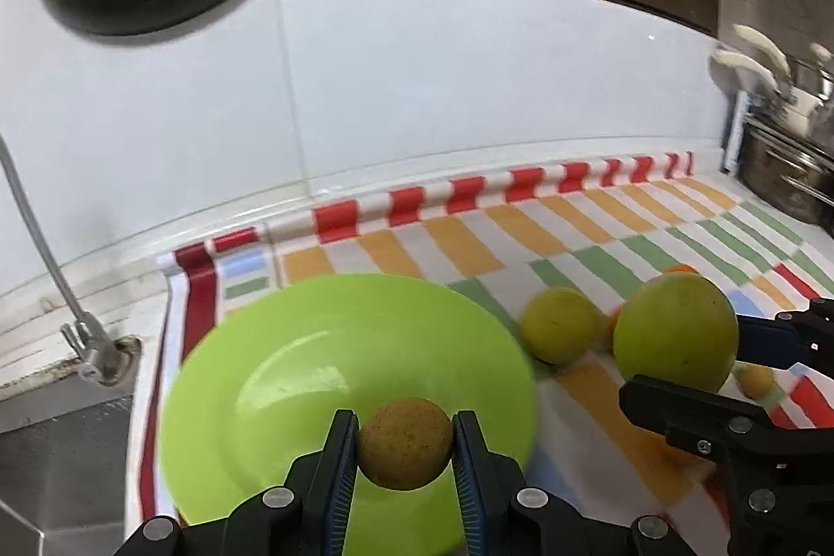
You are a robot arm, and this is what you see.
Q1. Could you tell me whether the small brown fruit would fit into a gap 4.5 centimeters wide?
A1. Yes

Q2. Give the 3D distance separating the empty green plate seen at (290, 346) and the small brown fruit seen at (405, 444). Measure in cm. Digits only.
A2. 18.8

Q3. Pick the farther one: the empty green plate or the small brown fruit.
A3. empty green plate

